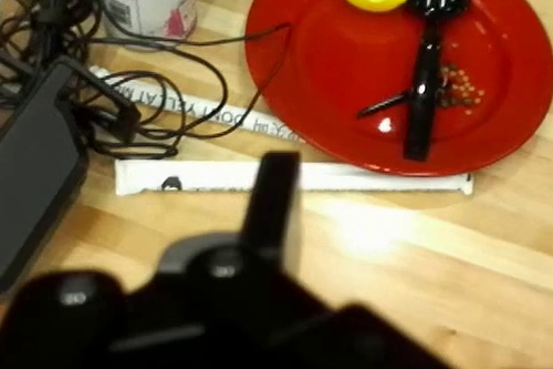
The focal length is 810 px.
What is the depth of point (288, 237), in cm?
12.7
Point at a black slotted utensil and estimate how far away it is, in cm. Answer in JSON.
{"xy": [427, 62], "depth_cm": 67.8}
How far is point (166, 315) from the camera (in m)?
0.110
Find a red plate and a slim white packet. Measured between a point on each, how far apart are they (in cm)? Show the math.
Red plate: pixel (305, 51), depth: about 69.3 cm
Slim white packet: pixel (365, 180), depth: about 62.9 cm
Offset across the image: about 11.6 cm
Depth offset = 69.3 - 62.9 = 6.4 cm
Distance = sqrt(offset across the image^2 + depth offset^2) = sqrt(11.6^2 + 6.4^2) = 13.2 cm
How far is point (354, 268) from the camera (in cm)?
59.1
